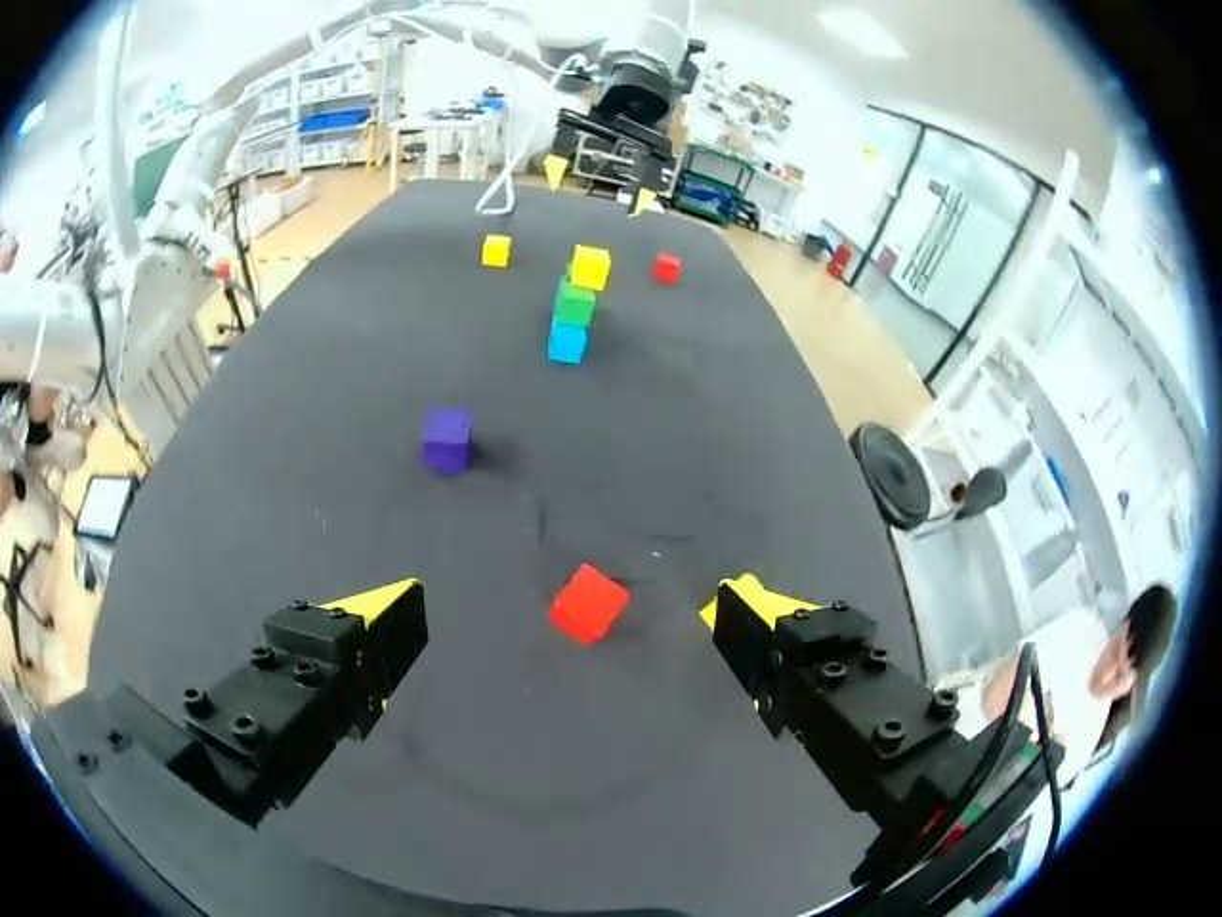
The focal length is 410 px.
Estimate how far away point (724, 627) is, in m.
0.10
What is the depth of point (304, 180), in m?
2.21
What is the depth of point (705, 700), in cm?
20.0
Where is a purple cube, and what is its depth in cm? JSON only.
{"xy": [447, 425], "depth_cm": 25.1}
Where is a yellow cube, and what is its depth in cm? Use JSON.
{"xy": [592, 262], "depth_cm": 32.7}
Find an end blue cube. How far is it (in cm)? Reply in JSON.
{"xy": [566, 342], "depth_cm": 35.0}
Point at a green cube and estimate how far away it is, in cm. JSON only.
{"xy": [575, 304], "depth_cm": 33.7}
